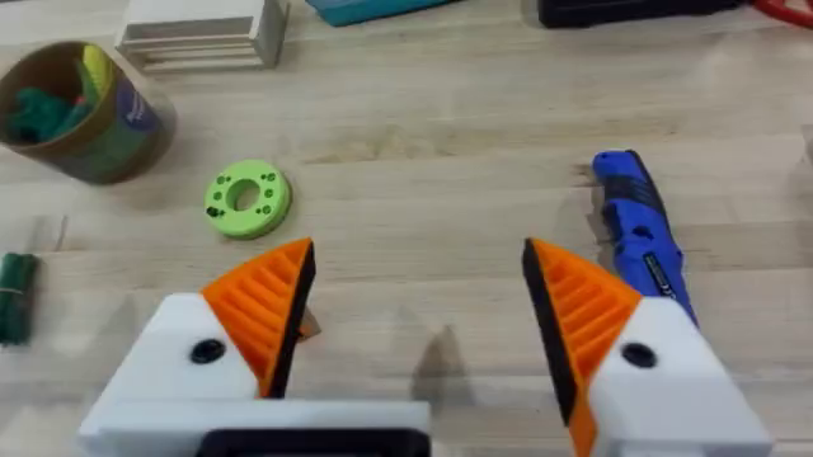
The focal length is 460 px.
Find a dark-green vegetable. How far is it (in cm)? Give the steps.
Pixel: (15, 298)
Opposite edges: (19, 254), (19, 344)
Span in the image = 344 - 254 = 90 px
Real span ≈ 9.6 cm
Depth = focal length · real span / span in the image = 460 · 9.6 / 90 = 49.1 cm
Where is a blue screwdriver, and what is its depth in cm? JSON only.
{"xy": [635, 229], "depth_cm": 41.1}
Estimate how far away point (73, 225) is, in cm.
53.0
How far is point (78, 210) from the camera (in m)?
0.537
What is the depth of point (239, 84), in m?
0.577
